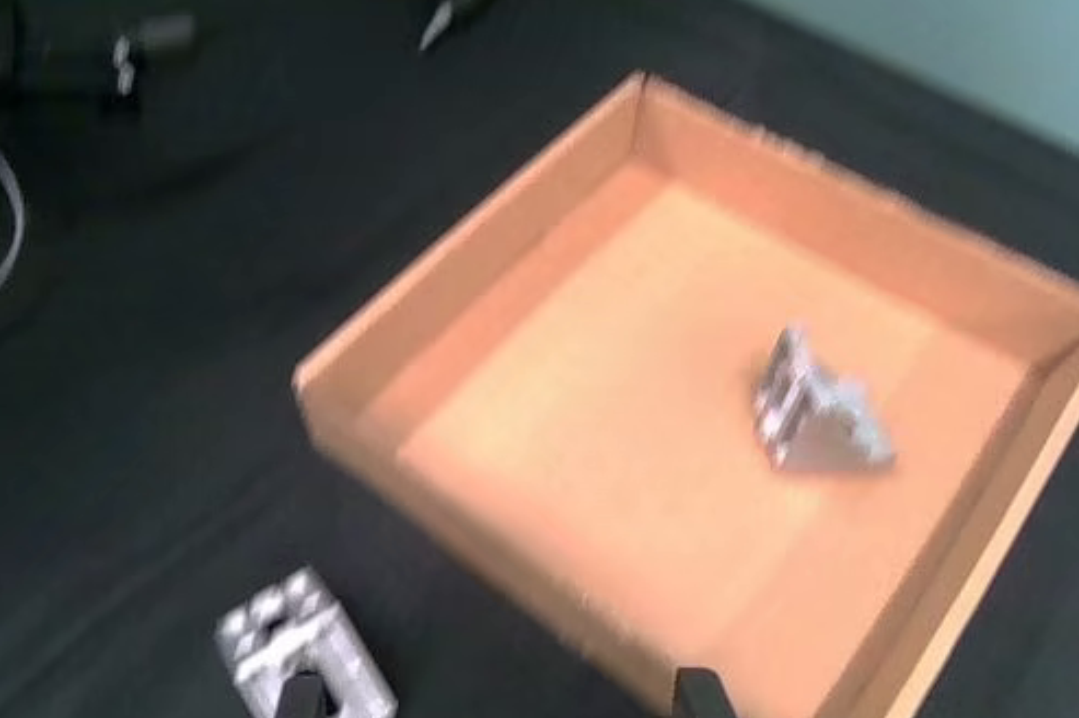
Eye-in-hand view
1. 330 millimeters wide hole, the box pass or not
Yes
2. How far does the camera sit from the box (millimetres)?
About 262 millimeters from the camera.
